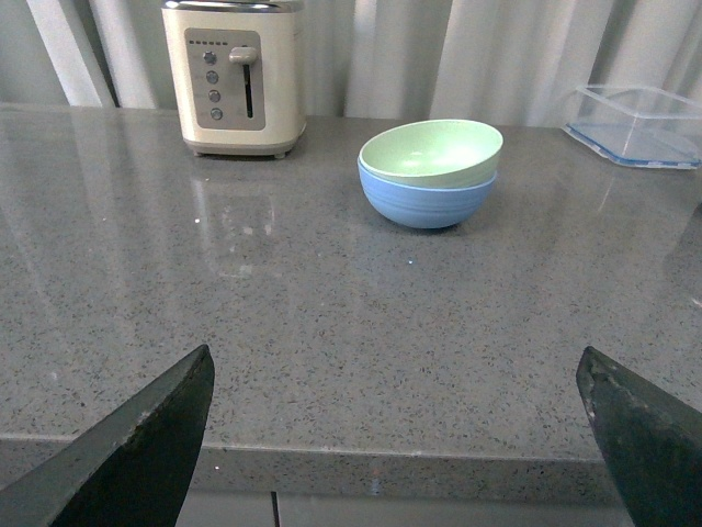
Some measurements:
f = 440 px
**Before the grasp: does the stacked bowls fit within a 9 inches grip aperture? Return a boolean.**
true

**Which is nearer to the camera, would you say: the stacked bowls or the tabletop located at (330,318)?**
tabletop

